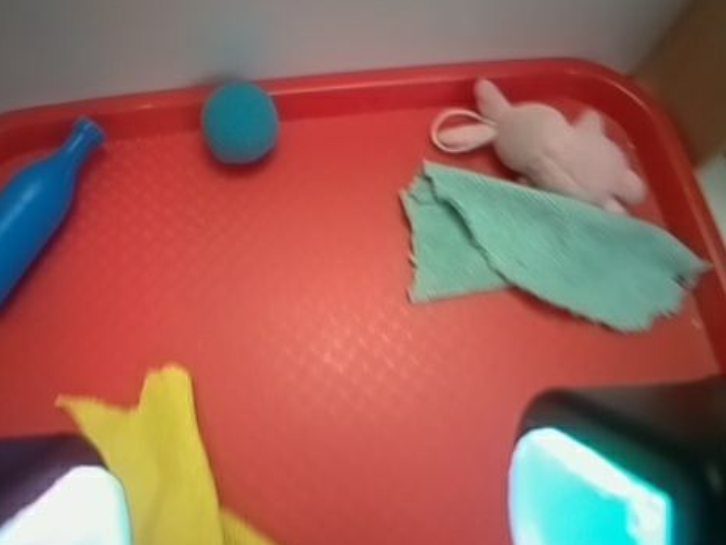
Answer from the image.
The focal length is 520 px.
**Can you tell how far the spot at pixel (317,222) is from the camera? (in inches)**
roughly 11.1in

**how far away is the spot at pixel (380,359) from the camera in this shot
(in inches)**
roughly 10.3in

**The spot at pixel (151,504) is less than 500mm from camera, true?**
yep

